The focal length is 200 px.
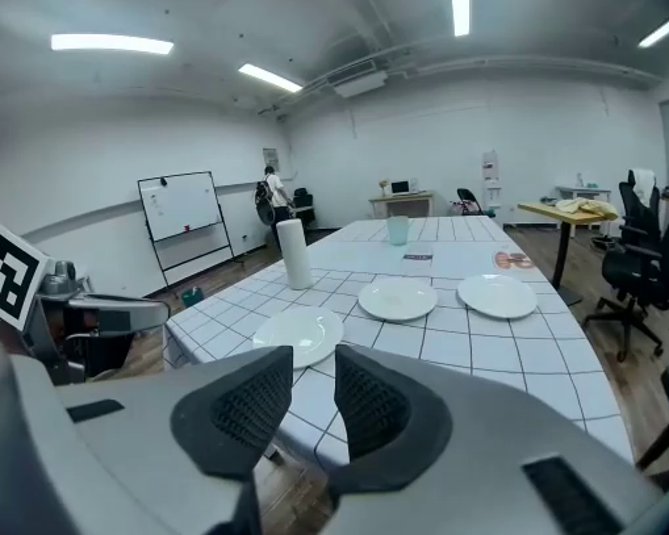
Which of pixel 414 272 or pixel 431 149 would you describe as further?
pixel 431 149

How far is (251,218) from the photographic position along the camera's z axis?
3843 mm

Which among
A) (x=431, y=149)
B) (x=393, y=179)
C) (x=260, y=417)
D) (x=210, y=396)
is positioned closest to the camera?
(x=210, y=396)

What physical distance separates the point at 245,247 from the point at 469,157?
4.535 m

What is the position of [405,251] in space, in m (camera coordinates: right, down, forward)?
(0.235, -0.050, 0.645)

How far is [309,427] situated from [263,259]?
351.9cm

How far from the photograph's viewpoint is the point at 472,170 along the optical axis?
112.96 inches

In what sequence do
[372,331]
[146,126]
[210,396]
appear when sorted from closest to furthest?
[210,396] → [372,331] → [146,126]

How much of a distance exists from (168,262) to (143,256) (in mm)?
399

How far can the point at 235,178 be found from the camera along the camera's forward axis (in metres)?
3.341

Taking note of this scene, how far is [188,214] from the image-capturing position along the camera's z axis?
2.586 metres

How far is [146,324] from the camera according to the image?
15.6cm

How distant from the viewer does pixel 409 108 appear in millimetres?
2943

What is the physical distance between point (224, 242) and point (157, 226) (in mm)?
1237

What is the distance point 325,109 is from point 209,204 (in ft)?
10.753

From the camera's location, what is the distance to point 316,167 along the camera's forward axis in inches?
170.59

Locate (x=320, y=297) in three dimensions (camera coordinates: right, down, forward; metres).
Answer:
(-0.032, 0.069, 0.451)

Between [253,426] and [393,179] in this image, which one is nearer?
[253,426]

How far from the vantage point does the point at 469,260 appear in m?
0.504

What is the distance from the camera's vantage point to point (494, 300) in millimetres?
328

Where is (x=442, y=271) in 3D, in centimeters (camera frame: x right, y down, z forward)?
(27.2, 1.3, 47.9)

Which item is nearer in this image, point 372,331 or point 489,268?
point 372,331

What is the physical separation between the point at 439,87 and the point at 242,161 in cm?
402.2
